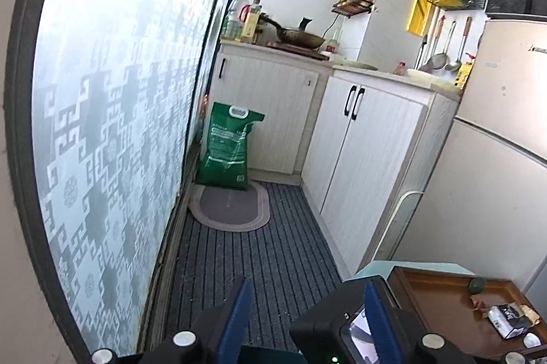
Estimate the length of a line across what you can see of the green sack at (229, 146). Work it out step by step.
True span ≈ 41.1 cm
Opposite edges: (221, 186), (239, 107)
Apparent span = sqrt((239 - 221)^2 + (186 - 107)^2) = 81 px
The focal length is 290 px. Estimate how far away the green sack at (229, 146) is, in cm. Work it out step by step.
Depth = focal length * true span / apparent span = 290 * 41.1 / 81 = 147.1 cm
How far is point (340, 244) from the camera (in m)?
1.09
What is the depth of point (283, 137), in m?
1.54
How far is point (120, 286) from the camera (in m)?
0.37
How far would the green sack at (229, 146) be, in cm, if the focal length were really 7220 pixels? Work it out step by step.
Depth = focal length * true span / apparent span = 7220 * 41.1 / 81 = 3663.5 cm
